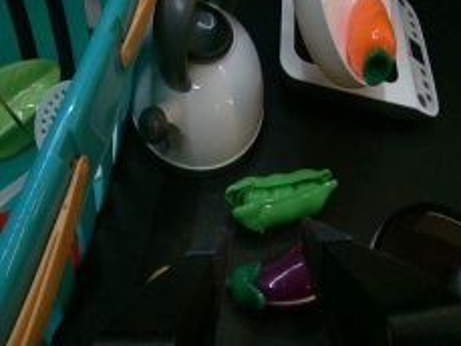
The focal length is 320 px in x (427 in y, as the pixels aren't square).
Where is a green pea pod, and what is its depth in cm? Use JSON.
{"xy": [258, 204], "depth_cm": 25.3}
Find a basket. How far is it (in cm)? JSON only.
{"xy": [83, 1], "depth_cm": 23.2}
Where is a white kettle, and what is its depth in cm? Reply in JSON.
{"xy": [198, 103], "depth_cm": 24.7}
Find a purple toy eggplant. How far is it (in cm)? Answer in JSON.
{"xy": [284, 282], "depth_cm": 22.5}
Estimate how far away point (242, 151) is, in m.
0.29
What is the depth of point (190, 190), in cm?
27.4
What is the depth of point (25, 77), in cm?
23.8
